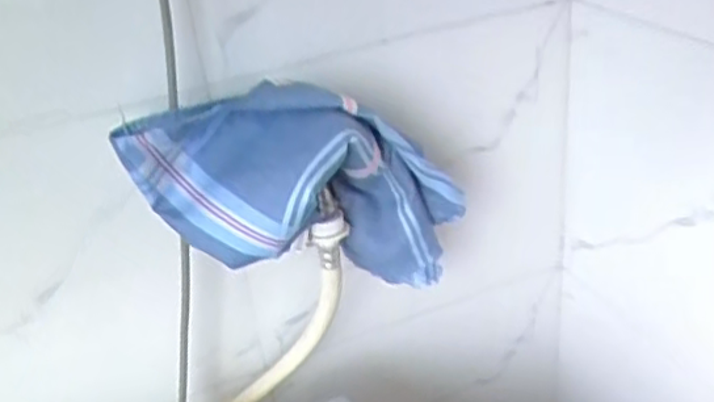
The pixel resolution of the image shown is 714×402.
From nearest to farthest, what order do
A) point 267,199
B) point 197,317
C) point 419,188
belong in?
point 267,199 < point 419,188 < point 197,317

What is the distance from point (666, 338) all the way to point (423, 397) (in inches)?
11.63

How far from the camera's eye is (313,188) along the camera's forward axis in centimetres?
56.0

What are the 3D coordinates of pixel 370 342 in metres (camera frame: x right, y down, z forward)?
(0.015, 0.154, 0.853)

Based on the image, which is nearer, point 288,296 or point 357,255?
point 357,255

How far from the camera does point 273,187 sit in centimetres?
58.9

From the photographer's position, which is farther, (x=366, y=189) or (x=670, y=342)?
(x=670, y=342)

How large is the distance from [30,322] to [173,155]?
0.216 metres

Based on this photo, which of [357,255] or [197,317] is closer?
[357,255]

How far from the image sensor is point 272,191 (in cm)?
58.8

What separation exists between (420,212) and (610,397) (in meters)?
0.386

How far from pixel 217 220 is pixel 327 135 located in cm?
10.5

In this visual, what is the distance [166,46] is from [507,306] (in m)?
0.506

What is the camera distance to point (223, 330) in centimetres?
79.0

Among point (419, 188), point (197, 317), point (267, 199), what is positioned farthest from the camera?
point (197, 317)

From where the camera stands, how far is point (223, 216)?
59.1cm

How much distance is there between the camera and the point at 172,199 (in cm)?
62.3

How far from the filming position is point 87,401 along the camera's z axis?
0.721m

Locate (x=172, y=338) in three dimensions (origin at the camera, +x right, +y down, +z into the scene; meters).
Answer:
(-0.171, 0.127, 0.723)

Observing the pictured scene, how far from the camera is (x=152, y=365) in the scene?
73.5 cm

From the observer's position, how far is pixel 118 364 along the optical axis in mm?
725

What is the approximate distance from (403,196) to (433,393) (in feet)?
1.247

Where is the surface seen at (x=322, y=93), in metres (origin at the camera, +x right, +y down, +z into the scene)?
(-0.027, -0.083, 0.614)
